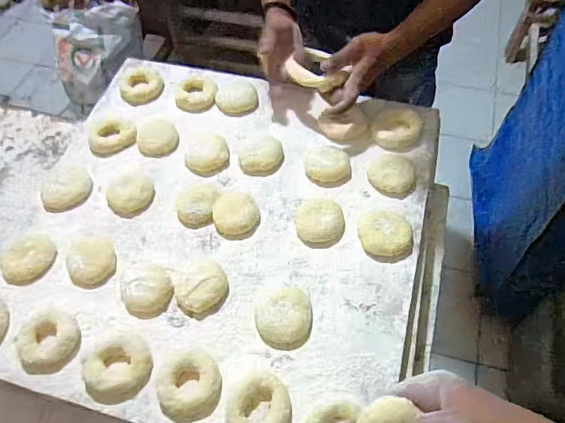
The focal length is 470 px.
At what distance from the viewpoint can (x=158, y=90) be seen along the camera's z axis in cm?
86.2

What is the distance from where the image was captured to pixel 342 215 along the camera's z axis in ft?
2.22

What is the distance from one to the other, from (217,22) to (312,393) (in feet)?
5.76

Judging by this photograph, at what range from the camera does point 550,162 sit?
1149 millimetres

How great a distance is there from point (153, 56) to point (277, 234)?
166.0 centimetres

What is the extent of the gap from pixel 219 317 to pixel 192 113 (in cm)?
38.1

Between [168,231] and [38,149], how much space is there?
1.386 ft

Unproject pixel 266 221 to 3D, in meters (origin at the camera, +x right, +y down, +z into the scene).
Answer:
(-0.023, 0.015, 0.684)

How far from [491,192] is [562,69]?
0.41m

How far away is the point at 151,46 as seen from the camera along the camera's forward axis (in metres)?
2.05

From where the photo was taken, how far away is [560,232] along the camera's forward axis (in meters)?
1.09

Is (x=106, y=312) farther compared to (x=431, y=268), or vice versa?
(x=431, y=268)

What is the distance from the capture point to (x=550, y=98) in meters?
1.26

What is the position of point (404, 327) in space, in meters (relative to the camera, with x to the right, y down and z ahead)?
(0.151, 0.144, 0.587)

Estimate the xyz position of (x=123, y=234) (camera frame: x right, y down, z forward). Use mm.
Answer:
(-233, 33, 693)

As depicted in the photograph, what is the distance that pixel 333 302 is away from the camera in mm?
615

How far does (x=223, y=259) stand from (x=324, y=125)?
0.29 meters

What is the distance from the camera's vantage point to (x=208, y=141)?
781 millimetres

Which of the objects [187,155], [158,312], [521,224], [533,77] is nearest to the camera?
[158,312]

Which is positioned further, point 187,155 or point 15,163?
point 15,163

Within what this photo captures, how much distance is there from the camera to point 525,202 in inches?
49.41

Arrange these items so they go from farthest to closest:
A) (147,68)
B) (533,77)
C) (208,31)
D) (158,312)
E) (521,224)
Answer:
1. (208,31)
2. (533,77)
3. (521,224)
4. (147,68)
5. (158,312)

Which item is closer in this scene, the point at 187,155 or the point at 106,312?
the point at 106,312
